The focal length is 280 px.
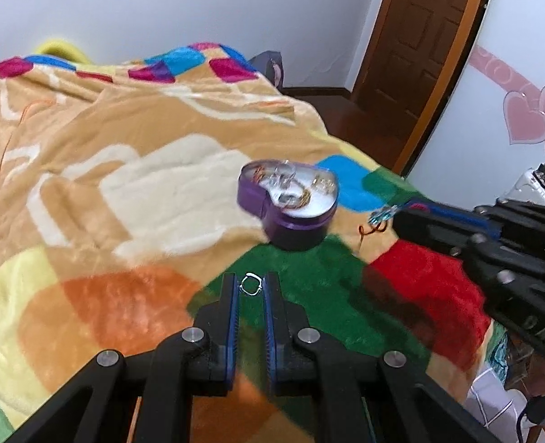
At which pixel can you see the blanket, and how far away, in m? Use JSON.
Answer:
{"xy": [116, 200], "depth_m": 0.235}

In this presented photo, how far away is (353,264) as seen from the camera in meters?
0.239

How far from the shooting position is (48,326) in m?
0.113

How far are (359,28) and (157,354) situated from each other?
2.272 metres

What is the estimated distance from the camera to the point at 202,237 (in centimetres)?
22.3

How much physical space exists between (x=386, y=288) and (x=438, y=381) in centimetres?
9.8

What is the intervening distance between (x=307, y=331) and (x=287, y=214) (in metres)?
0.145

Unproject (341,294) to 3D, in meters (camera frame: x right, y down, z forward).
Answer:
(0.056, 0.059, 0.216)

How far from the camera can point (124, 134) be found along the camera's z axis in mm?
283

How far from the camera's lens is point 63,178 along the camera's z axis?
0.750 ft

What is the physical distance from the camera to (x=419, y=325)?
8.07 inches

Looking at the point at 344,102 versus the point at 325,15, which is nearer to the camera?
the point at 325,15

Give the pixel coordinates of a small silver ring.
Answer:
(252, 283)

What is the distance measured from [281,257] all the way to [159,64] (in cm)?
66.1

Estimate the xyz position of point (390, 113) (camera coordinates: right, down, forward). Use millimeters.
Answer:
(877, -777, 1810)

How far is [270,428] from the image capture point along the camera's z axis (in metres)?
0.125

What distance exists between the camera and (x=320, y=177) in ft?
0.934

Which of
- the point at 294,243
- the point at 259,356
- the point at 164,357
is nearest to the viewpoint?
the point at 164,357

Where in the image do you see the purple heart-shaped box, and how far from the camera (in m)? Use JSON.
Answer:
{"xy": [288, 200], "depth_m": 0.257}

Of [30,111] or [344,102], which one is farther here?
[344,102]
